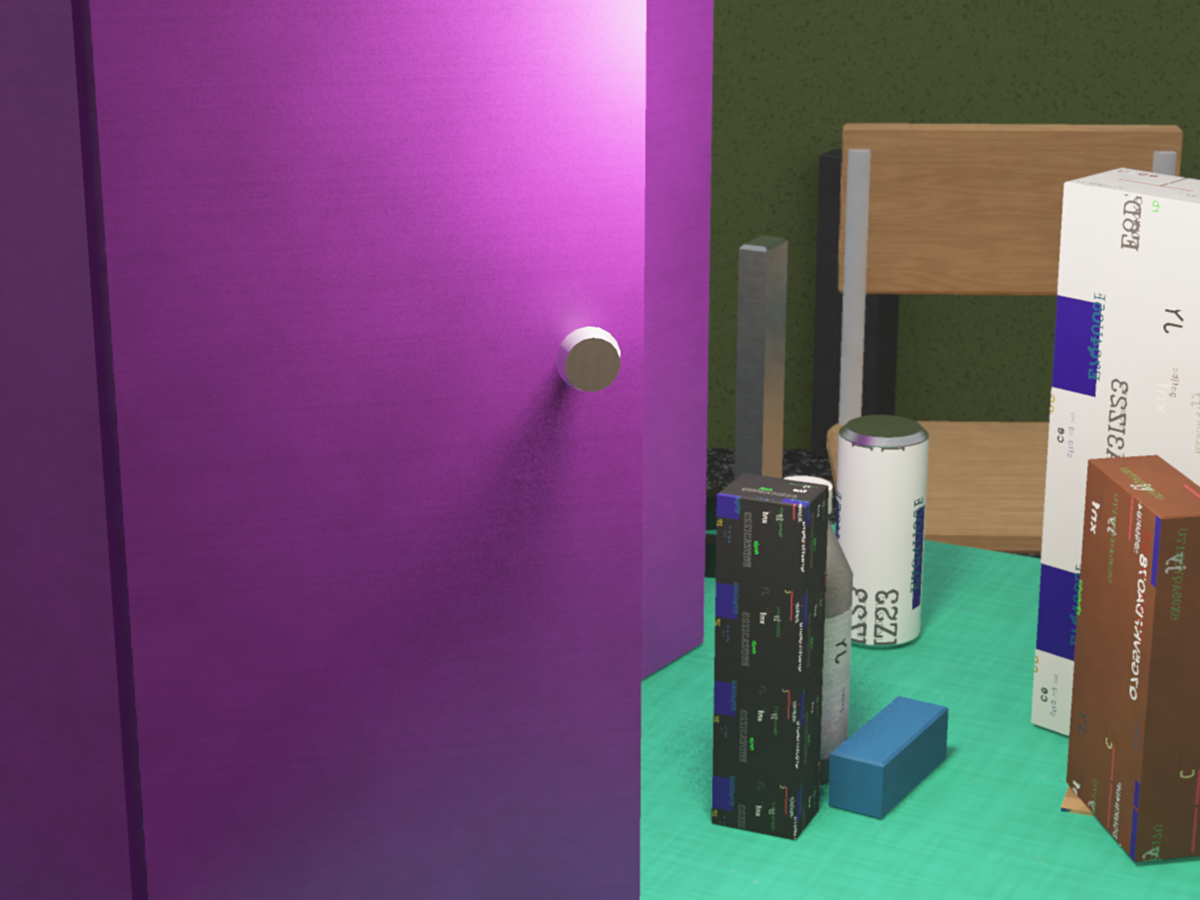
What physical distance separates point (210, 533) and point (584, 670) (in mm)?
181

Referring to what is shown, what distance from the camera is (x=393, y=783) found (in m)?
1.063

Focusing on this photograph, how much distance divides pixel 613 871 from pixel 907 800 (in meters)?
0.201

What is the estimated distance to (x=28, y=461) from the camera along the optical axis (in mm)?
1025

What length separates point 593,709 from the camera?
42.31 inches

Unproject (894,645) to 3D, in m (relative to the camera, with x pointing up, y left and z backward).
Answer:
(-0.117, -0.177, -1.418)

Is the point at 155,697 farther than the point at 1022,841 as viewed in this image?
No

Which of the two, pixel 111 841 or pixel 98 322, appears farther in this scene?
pixel 111 841

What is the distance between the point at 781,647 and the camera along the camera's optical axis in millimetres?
1160

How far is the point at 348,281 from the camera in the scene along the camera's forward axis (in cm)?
98.9

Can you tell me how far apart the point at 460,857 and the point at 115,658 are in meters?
0.184

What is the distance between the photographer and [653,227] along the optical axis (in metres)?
1.298

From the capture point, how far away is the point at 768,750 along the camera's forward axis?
1.179 m

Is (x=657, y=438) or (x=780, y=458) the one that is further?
(x=780, y=458)

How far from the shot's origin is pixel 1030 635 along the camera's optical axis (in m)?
1.444

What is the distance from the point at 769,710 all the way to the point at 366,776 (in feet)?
0.724

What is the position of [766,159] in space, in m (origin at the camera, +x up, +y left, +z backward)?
(0.527, -0.302, -4.291)
